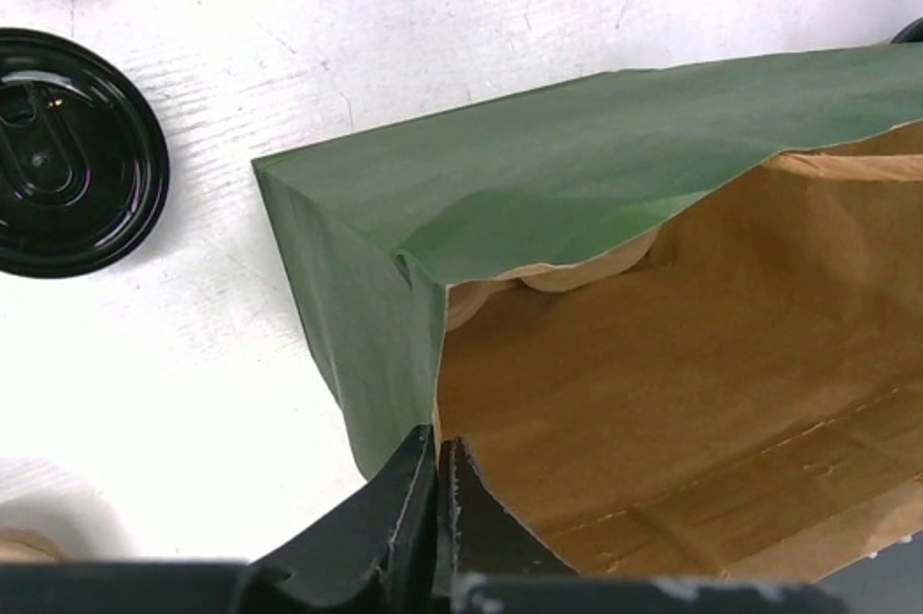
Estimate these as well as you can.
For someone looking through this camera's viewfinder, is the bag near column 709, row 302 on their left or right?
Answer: right
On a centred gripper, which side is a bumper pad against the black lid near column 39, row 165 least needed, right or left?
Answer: right
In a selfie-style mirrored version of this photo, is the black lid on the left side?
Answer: no
